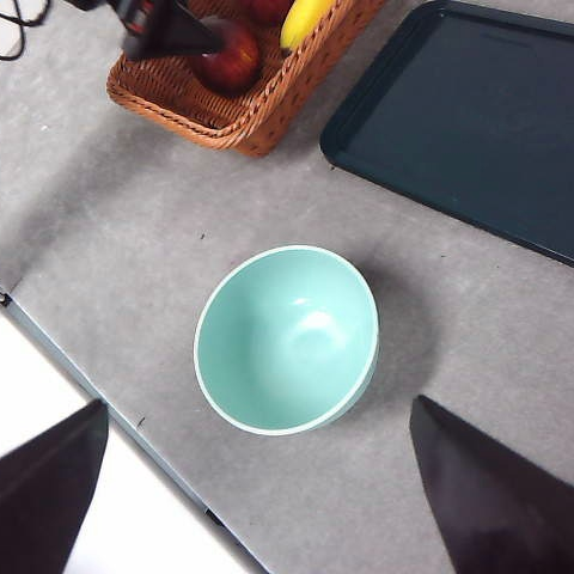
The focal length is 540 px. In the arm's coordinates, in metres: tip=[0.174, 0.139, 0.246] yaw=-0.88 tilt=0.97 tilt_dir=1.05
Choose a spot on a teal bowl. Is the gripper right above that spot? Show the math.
Teal bowl: pixel (286, 339)
Going straight down, the gripper lands at: (440, 520)
Error right in the image ≈ -0.086 m
Error up in the image ≈ 0.120 m
Image right, in the arm's axes = (cos(yaw), sin(yaw)) = (cos(-0.88), sin(-0.88)) = (0.637, -0.771)
Image up, in the arm's axes = (-sin(yaw), cos(yaw)) = (0.771, 0.637)
Move = error right · image right + error up · image up = -0.086 · (0.637, -0.771) + 0.120 · (0.771, 0.637) = (0.038, 0.143) m
New position = tip + move = (0.174, 0.139) + (0.038, 0.143) = (0.212, 0.282) m
Distance to move = √(0.038² + 0.143²) = 0.148 m
Lined up (within 0.02 m)? 0.148 ≥ 0.02, so no
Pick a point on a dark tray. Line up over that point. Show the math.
Dark tray: pixel (501, 126)
Going straight down, the gripper lands at: (440, 520)
Error right in the image ≈ 0.080 m
Error up in the image ≈ 0.246 m
Image right, in the arm's axes = (cos(yaw), sin(yaw)) = (cos(-0.88), sin(-0.88)) = (0.637, -0.771)
Image up, in the arm's axes = (-sin(yaw), cos(yaw)) = (0.771, 0.637)
Move = error right · image right + error up · image up = 0.080 · (0.637, -0.771) + 0.246 · (0.771, 0.637) = (0.241, 0.095) m
New position = tip + move = (0.174, 0.139) + (0.241, 0.095) = (0.415, 0.234) m
Distance to move = √(0.241² + 0.095²) = 0.259 m
Lined up before moving (within 0.02 m)? 0.259 ≥ 0.02, so no
